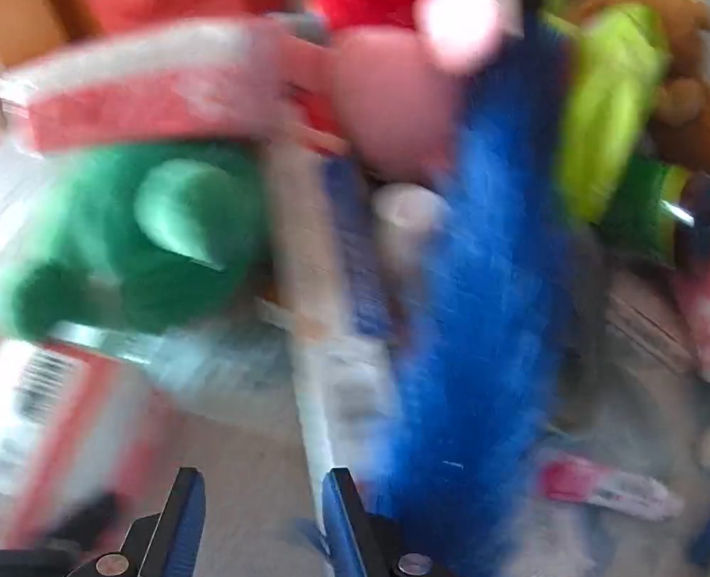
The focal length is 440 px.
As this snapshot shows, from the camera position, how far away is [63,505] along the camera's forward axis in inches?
4.25

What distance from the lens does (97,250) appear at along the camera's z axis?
0.17 meters

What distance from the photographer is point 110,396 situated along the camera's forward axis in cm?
13.6

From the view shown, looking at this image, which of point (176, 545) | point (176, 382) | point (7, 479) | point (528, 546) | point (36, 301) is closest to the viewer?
point (176, 545)

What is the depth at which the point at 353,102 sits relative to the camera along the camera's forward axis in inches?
8.25

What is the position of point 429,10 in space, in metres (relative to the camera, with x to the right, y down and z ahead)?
(0.040, -0.128, 0.172)

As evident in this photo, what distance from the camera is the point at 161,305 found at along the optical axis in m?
0.18

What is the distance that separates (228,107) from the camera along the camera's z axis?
167 millimetres

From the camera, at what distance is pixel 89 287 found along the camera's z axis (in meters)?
0.18

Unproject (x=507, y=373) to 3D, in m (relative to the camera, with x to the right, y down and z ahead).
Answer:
(0.040, 0.020, 0.106)

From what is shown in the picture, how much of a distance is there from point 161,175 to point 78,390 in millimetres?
91

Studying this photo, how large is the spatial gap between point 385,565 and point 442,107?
0.19 m

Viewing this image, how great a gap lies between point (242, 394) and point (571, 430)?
15.8 cm

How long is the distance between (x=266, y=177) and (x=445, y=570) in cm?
17.0

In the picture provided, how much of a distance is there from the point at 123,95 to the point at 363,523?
18.7 centimetres

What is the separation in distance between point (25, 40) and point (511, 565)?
3.452 feet

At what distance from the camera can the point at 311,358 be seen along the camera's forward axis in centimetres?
15.0

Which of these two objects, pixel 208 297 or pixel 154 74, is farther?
pixel 208 297

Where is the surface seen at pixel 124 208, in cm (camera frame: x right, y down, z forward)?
(-9.7, -3.8, 16.9)

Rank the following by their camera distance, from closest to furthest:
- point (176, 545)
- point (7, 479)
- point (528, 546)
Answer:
1. point (176, 545)
2. point (7, 479)
3. point (528, 546)

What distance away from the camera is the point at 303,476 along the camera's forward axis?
17.4 centimetres

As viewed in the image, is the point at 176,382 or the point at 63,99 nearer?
the point at 63,99

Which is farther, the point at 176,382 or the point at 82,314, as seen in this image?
the point at 176,382
